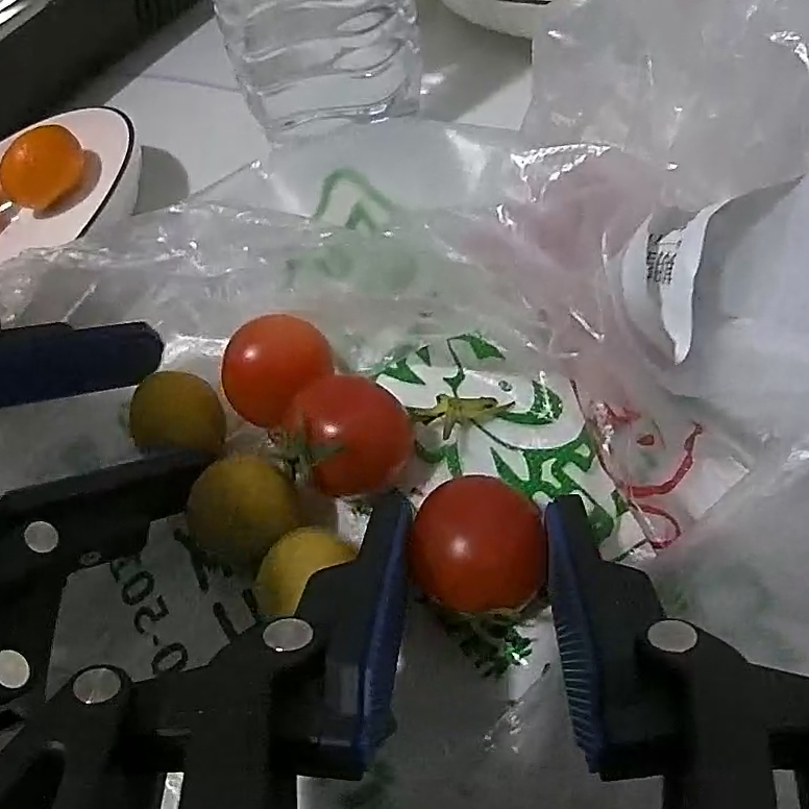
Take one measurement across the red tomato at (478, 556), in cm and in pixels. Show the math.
True size ≈ 2.6 cm
Endpoints: (478, 475), (478, 614)
Size in the image = 614 - 475 = 139 px
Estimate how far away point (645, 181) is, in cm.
11.1
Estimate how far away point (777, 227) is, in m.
0.103
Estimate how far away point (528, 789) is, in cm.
9.7
